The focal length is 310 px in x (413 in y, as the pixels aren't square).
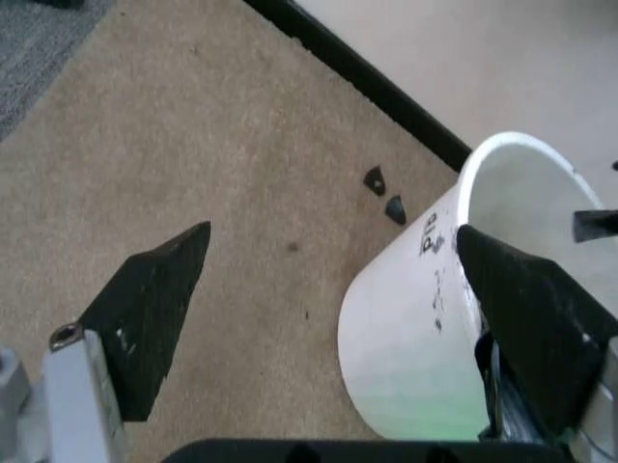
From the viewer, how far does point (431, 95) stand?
60.1 centimetres

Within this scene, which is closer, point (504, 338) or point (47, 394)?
point (47, 394)

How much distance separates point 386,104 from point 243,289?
0.41 m

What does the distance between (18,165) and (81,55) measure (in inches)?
5.75

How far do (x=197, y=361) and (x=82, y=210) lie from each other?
20.1 cm

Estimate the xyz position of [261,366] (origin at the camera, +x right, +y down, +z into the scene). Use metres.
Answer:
(-0.063, 0.130, 0.415)

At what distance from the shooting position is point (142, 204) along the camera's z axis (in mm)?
412

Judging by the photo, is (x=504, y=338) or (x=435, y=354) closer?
(x=504, y=338)

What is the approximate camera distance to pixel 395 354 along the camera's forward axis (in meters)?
0.33

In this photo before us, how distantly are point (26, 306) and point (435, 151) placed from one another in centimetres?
70.1

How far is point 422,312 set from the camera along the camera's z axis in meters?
0.29

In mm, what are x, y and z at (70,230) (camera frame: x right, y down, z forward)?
(-288, -5, 370)

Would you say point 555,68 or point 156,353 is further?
point 555,68

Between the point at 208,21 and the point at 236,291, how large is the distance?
36.1 centimetres

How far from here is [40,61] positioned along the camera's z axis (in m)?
0.41

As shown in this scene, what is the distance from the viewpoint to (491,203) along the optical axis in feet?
1.24

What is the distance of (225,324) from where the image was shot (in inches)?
16.20

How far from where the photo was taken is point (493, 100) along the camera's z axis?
1.860 feet

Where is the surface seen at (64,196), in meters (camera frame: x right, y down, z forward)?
(-0.302, -0.037, 0.378)

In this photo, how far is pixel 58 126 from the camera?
0.40 metres

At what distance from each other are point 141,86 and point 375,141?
1.356ft

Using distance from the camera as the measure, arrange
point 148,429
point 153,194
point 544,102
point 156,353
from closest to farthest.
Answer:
1. point 156,353
2. point 148,429
3. point 153,194
4. point 544,102

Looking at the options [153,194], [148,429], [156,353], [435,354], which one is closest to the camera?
[156,353]
